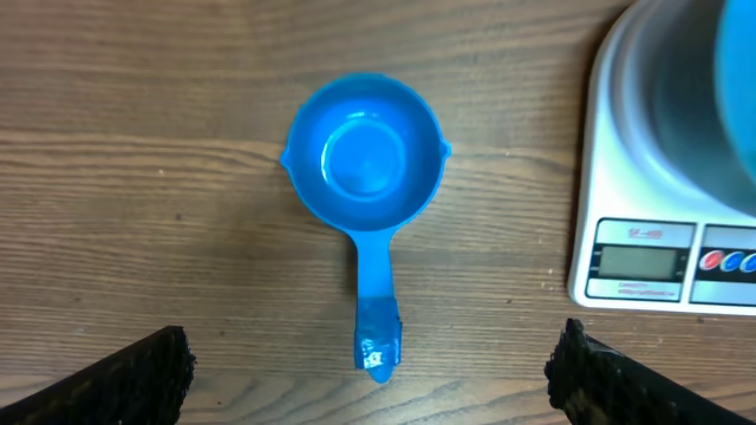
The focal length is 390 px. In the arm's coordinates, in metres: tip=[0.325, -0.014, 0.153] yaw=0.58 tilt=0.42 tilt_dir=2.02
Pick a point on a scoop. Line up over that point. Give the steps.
Scoop: at (367, 167)
Spot straight below the gripper: (365, 265)
Offset right in the image ≈ 0.002 m
Offset up in the image ≈ 0.058 m
Image right, in the arm's axes = (cos(yaw), sin(yaw)) = (cos(0.58), sin(0.58)) = (0.836, 0.548)
Image up, in the arm's axes = (-sin(yaw), cos(yaw)) = (-0.548, 0.836)
Move = offset right × image right + offset up × image up = 0.002 × (0.836, 0.548) + 0.058 × (-0.548, 0.836) = (-0.030, 0.050) m
Goal = tip + move = (0.325, -0.014) + (-0.030, 0.050) = (0.295, 0.036) m
Distance to move = √((-0.030)² + 0.050²) = 0.058 m
Lined up to begin with (within 0.02 m)? 0.058 ≥ 0.02, so no
